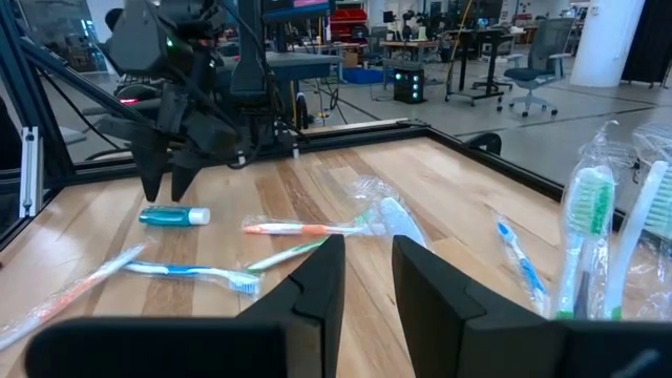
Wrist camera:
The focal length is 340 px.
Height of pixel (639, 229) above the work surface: 6.1 inches
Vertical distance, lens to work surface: 9.4 inches
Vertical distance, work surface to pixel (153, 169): 3.1 inches
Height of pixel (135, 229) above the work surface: 0.0 inches
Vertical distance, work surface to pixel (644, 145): 7.3 inches
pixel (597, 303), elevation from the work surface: 4.9 inches
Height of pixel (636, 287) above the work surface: 5.2 inches
